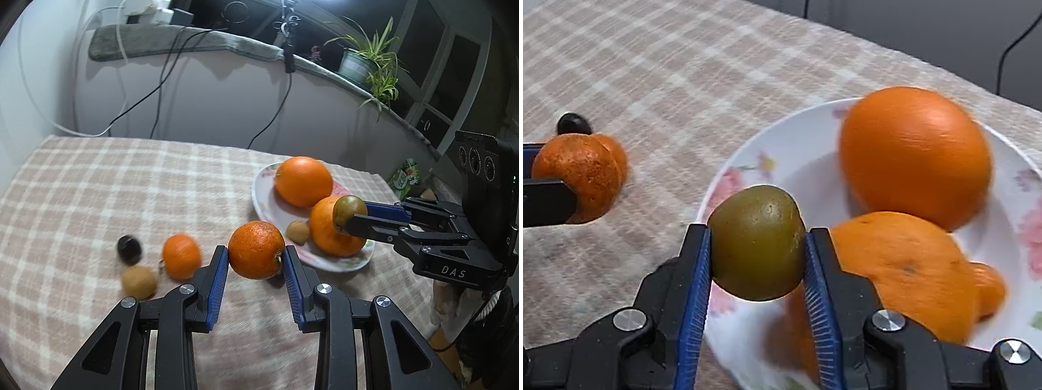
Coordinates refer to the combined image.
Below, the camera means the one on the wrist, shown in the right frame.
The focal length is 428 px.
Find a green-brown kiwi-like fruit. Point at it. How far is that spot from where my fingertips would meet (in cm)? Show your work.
Where the fingertips would meet: pixel (756, 251), depth ≈ 12.9 cm
Green-brown kiwi-like fruit: pixel (759, 241), depth ≈ 11.5 cm
Forward = object depth - fingertip depth = 11.5 - 12.9 = -1.4 cm
Right of the fingertips ≈ 0.0 cm
Down from the fingertips ≈ -0.7 cm
Straight-line distance = √(forward² + right² + down²) = √((-1.4)² + 0.0² + (-0.7)²) = 1.6 cm
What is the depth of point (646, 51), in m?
0.346
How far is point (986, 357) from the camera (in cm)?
6.9
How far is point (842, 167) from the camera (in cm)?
19.5
